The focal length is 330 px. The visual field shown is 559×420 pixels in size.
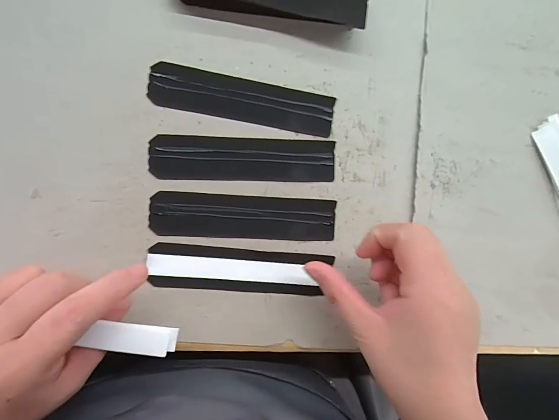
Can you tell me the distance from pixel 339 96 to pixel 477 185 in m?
0.14

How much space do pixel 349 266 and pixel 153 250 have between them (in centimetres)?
15.1

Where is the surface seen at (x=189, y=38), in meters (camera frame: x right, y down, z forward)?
(-0.066, -0.125, 0.235)

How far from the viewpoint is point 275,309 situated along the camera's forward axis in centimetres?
25.1

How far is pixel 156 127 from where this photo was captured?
0.752 ft

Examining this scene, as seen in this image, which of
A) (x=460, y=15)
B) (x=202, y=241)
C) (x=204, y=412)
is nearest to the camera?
(x=204, y=412)

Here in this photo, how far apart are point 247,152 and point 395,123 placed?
125mm

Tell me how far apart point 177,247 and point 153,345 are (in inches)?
2.69

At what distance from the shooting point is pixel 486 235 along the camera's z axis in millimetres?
301

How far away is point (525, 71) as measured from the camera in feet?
1.04

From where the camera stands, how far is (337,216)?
0.27m

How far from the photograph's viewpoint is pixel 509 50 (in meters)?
0.31

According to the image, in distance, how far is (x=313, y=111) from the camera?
10.29 inches

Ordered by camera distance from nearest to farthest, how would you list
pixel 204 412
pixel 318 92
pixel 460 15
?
pixel 204 412, pixel 318 92, pixel 460 15

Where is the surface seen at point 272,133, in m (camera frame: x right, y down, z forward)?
(-0.006, -0.059, 0.253)

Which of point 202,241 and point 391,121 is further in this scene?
point 391,121

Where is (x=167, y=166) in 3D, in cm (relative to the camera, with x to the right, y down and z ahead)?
(-8.2, -3.2, 23.3)

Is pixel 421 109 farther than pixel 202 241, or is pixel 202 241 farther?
pixel 421 109

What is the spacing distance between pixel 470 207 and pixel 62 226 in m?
0.32

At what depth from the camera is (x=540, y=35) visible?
1.046ft

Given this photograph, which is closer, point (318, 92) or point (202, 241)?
point (202, 241)

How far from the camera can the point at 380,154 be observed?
277 mm

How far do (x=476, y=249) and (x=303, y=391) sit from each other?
0.19 m
